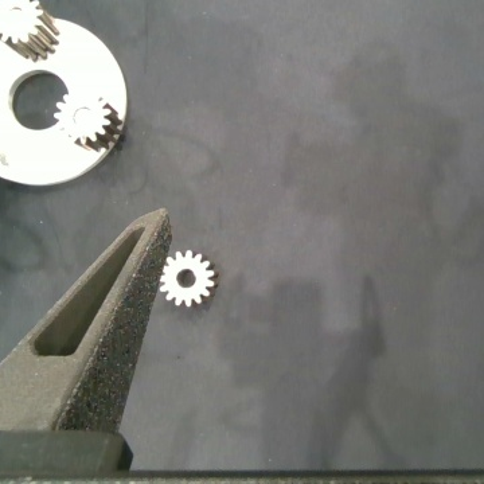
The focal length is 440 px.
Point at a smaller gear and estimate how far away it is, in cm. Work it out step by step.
Position in the image: (187, 281)
Opposite edges: (180, 304), (197, 254)
Size in pixels = sqrt((197 - 180)^2 + (304 - 254)^2) = 53 px
Actual size ≈ 3.9 cm
Depth = focal length * actual size / size in pixels = 440 * 3.9 / 53 = 32.4 cm
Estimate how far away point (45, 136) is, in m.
0.35
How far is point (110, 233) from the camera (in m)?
0.35
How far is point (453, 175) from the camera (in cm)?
36.0
